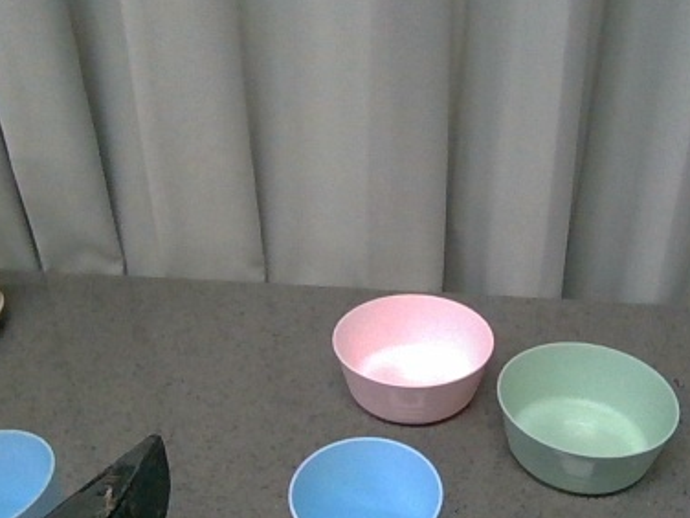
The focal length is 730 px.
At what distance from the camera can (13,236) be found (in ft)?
2.43

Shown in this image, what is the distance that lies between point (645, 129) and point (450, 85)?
0.574ft

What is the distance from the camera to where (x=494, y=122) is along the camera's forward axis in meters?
0.63

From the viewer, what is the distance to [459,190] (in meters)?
0.68

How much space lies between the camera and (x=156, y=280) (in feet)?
2.40

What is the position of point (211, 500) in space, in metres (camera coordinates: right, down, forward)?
(-0.085, 0.156, 0.470)

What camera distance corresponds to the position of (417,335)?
60.2cm

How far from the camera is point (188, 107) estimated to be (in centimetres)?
62.6

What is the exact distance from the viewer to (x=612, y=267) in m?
0.69

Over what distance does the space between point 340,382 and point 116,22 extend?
1.151ft

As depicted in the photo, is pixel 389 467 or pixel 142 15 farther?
pixel 142 15

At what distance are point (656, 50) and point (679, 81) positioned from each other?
32mm

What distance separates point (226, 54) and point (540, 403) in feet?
1.22

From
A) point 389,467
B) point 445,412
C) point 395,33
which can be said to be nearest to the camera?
point 389,467

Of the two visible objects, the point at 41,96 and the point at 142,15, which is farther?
the point at 41,96

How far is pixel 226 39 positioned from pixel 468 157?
0.755 ft

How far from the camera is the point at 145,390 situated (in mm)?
577

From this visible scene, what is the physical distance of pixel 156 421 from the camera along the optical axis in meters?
0.54

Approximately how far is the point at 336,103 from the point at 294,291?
186 millimetres

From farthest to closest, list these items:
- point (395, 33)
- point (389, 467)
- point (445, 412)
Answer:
point (395, 33) > point (445, 412) > point (389, 467)

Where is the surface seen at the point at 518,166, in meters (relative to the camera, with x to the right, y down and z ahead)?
(0.152, -0.081, 0.635)

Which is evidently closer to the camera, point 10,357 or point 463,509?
point 463,509

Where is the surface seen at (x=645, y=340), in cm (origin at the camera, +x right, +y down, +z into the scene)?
(25.9, 7.0, 61.2)
